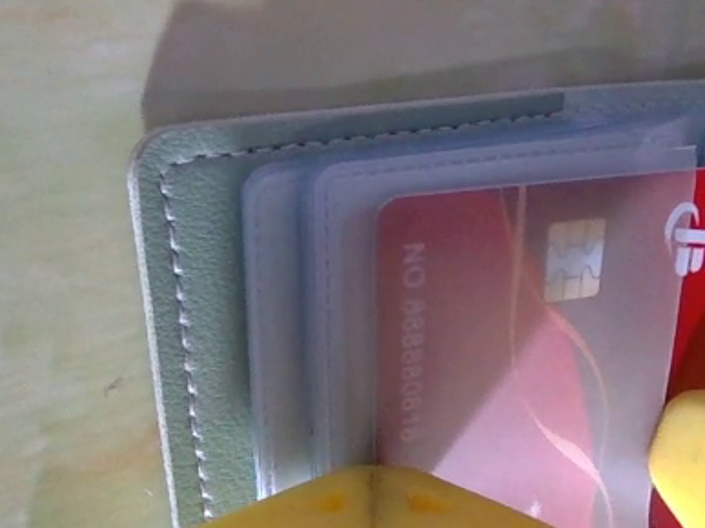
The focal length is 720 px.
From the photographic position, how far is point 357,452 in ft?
0.299

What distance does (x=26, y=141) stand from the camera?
0.071m

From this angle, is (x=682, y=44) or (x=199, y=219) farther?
(x=682, y=44)

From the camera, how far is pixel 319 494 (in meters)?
0.083

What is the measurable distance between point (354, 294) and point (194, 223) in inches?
0.78

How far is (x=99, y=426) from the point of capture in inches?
3.39

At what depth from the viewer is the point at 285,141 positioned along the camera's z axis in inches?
3.24

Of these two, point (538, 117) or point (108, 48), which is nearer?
point (108, 48)

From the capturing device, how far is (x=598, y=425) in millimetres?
103

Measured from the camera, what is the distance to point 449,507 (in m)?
0.079

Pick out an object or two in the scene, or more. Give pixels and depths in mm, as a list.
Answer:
- red card (512, 346): 93 mm
- open card holder (175, 310): 82 mm

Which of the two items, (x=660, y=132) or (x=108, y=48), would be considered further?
(x=660, y=132)

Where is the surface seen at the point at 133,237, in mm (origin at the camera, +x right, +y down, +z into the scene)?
(-24, -3, 80)

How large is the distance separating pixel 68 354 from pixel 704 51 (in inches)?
3.96

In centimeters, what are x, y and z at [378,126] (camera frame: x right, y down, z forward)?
(0.3, -1.7, 8.7)

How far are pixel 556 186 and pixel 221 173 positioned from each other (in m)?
0.040

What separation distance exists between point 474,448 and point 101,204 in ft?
0.187

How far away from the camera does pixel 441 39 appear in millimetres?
88
